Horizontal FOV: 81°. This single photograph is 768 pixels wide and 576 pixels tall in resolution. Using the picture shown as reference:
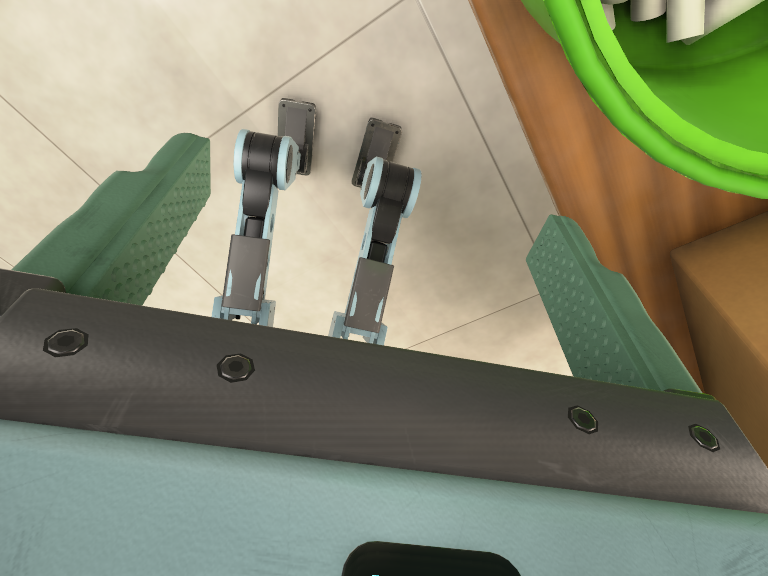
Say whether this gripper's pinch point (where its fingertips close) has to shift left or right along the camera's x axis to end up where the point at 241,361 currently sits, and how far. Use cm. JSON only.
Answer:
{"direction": "left", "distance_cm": 1.9}

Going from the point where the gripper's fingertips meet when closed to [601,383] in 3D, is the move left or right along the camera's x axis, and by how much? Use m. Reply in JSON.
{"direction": "right", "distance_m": 0.036}

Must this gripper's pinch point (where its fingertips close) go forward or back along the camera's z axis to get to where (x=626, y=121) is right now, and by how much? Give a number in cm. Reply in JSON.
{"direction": "forward", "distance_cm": 9.2}

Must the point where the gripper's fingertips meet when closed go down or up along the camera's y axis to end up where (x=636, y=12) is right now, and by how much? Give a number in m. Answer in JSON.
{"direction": "up", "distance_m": 0.206}

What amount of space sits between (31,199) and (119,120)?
0.417 m

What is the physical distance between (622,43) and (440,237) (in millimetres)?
1004

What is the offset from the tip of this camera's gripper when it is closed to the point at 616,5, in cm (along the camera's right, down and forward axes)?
(20.4, -22.0, 24.5)

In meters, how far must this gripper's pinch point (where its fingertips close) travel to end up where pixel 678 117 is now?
0.208

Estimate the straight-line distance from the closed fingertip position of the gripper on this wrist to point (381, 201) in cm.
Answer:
66.0

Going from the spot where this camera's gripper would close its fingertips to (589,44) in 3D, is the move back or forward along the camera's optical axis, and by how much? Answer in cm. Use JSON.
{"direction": "forward", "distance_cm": 6.9}

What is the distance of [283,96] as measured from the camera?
114.3cm

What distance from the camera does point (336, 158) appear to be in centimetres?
124.8

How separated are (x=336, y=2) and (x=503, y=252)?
0.845 meters

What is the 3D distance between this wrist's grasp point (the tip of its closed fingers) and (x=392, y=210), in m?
0.663

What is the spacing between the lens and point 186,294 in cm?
156.5

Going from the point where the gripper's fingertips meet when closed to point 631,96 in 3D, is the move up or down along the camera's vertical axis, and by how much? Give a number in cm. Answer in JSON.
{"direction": "up", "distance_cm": 7.6}

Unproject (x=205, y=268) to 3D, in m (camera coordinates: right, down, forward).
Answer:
(-0.592, -0.065, 1.493)

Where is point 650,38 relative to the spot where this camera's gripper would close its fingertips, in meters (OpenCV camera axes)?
(0.244, -0.200, 0.261)

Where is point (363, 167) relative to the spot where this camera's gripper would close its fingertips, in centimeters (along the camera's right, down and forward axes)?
(-5.3, -28.7, 102.6)

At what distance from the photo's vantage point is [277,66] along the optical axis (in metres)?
1.098
